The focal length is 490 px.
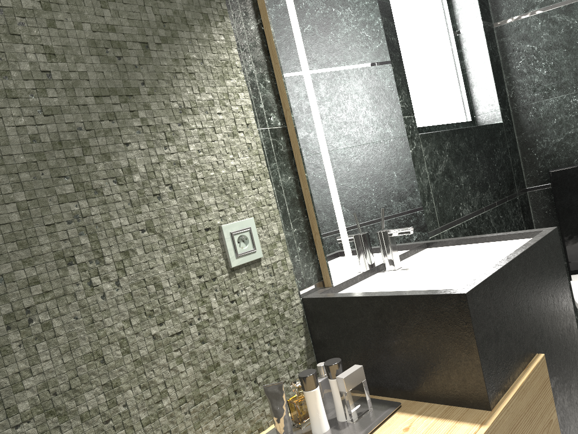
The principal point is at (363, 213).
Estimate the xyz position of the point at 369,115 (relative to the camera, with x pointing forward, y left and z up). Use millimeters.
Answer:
(2016, -27, 399)

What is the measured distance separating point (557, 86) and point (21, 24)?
2956 mm

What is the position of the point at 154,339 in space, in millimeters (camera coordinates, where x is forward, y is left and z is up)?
(1262, 533, -323)

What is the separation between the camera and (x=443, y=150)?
2.55 meters

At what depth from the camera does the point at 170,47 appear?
4.59 ft

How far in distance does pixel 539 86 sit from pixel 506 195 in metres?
0.79

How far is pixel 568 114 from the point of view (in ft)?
10.6

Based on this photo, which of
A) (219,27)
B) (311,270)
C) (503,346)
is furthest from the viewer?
(311,270)

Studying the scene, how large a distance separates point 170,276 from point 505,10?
2853mm

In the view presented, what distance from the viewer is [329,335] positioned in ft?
5.30

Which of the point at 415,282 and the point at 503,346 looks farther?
the point at 415,282

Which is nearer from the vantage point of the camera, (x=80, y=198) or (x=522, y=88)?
(x=80, y=198)

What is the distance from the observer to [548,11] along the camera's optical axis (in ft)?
10.4

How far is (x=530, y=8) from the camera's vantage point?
3201 millimetres

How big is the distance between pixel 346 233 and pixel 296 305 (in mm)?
332

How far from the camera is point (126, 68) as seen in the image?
1291 mm

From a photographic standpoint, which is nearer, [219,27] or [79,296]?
[79,296]

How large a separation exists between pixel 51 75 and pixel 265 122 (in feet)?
2.07

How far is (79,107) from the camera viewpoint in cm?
119

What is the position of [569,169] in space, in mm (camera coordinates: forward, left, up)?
(3041, -1276, 271)

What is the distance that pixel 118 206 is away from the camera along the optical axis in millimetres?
1231

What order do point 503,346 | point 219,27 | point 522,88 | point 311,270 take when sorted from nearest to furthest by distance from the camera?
point 503,346, point 219,27, point 311,270, point 522,88

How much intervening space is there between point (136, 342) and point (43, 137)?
1.73ft
